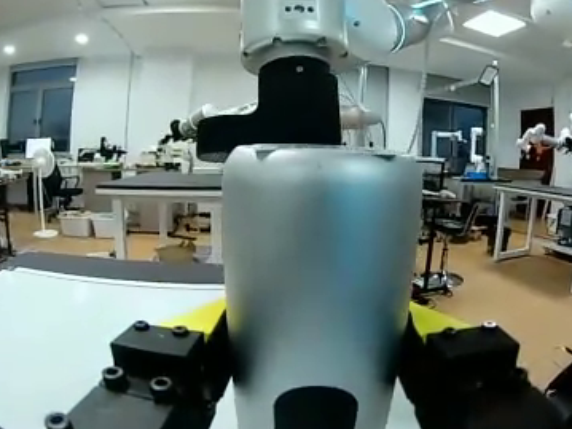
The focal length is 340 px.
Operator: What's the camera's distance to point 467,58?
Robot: 4.16 metres.
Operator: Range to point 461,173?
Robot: 4.05 metres.
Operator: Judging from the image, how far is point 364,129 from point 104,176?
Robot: 3.11 metres.
